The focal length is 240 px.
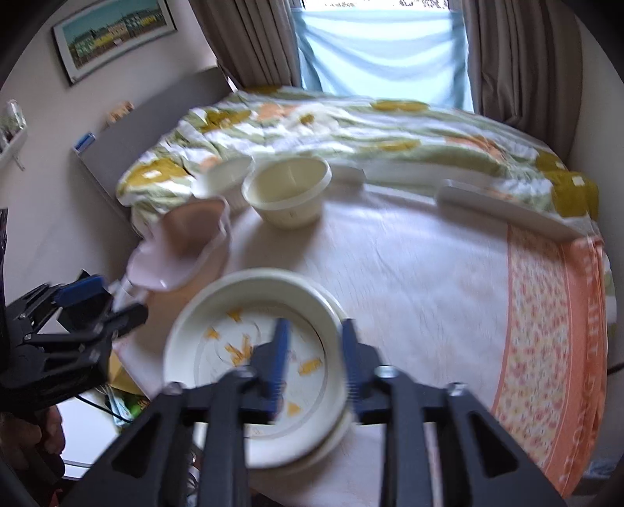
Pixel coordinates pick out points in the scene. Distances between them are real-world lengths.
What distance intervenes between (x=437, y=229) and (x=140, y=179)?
927 millimetres

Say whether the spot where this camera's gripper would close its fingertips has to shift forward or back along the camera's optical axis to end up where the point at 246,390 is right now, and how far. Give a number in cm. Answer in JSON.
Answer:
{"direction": "back", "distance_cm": 5.7}

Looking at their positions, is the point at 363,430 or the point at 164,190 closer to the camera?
the point at 363,430

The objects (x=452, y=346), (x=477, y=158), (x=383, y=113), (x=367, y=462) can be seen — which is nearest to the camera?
(x=367, y=462)

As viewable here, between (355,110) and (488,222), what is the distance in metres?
0.847

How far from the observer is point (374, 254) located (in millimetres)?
251

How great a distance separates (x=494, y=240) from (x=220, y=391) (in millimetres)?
302

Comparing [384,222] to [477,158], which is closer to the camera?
[384,222]

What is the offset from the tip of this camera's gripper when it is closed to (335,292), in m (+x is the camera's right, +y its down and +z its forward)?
(0.022, -0.009, 0.106)

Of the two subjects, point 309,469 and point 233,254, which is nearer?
point 309,469

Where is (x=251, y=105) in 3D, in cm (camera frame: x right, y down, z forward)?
(-32.5, -85.3, 104.8)

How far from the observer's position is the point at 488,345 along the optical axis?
0.169m

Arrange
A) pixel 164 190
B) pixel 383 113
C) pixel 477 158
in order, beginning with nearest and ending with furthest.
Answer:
pixel 477 158 → pixel 164 190 → pixel 383 113

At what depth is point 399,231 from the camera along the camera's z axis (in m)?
0.260

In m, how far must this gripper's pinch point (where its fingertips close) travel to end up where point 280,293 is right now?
0.088

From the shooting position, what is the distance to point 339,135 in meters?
0.758

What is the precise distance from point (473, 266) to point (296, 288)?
188 millimetres

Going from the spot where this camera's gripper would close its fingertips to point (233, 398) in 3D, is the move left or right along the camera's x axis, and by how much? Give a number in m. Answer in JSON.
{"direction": "left", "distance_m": 0.026}

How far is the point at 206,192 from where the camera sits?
37.5 cm

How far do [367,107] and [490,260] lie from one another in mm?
906

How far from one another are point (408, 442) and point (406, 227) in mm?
248

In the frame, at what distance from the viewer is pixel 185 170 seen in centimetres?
79.9

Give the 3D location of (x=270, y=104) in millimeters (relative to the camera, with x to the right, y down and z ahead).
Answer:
(-219, -847, 1046)

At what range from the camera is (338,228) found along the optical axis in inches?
11.10

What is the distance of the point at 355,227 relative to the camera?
0.907 feet

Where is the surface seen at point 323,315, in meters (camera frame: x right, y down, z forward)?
(0.009, 0.041, 0.192)

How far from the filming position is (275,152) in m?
0.796
